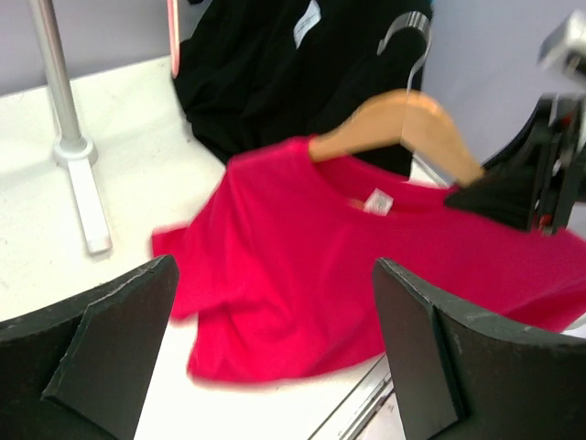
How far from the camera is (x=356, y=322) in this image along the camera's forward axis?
0.452 m

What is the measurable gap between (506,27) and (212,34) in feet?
1.660

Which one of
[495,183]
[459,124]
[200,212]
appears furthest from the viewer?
[459,124]

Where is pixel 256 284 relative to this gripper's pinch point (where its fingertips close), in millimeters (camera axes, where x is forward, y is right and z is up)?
(337, -34, -66)

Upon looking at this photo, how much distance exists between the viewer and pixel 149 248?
521mm

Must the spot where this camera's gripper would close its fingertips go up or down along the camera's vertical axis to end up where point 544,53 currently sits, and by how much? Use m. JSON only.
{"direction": "up", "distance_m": 0.134}

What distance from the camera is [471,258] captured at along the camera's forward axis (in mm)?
383

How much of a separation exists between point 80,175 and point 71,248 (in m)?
0.113

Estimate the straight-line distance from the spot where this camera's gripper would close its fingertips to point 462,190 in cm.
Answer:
26.0

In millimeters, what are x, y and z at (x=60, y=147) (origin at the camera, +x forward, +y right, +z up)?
(533, -337, 114)

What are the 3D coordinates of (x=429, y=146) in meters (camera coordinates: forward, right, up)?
(0.330, 0.132, 0.071)

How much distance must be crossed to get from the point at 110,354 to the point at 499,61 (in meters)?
0.758

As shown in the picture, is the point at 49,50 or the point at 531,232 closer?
the point at 531,232

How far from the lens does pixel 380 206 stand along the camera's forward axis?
0.399m

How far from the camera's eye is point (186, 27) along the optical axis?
0.716m

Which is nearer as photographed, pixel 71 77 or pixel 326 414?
pixel 326 414

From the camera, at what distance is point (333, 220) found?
43.1 centimetres

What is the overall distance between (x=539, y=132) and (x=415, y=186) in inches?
4.69

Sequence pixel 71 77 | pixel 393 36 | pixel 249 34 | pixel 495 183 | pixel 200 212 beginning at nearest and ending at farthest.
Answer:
pixel 495 183, pixel 393 36, pixel 200 212, pixel 249 34, pixel 71 77

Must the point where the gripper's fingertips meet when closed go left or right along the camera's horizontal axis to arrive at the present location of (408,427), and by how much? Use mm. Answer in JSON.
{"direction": "right", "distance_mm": 42}

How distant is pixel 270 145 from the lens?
0.591 meters

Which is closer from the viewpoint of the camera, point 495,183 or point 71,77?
point 495,183

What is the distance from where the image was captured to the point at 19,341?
6.5 cm

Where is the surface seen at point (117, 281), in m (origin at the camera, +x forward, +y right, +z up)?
(0.111, -0.052, -0.018)

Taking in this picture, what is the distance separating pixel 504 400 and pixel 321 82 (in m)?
0.502

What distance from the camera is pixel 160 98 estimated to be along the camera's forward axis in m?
0.676

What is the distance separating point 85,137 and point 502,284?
0.606 metres
